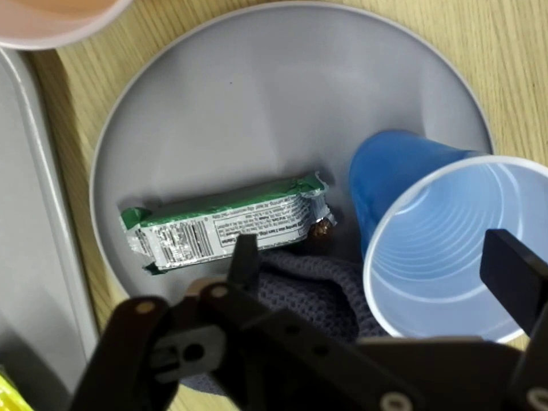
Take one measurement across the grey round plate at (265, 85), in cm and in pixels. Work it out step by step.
Physical span: about 23.9 cm
Opposite edges: (90, 180), (474, 98)
Span in the image = sqrt((474 - 90)^2 + (180 - 98)^2) = 393 px
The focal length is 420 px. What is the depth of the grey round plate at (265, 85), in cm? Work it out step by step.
Depth = focal length * physical span / span in the image = 420 * 23.9 / 393 = 25.5 cm
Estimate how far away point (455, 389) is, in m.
0.080
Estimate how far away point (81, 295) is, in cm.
29.0
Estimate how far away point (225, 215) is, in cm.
25.9
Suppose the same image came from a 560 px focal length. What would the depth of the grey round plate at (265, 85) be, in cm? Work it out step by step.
Depth = focal length * physical span / span in the image = 560 * 23.9 / 393 = 34.1 cm
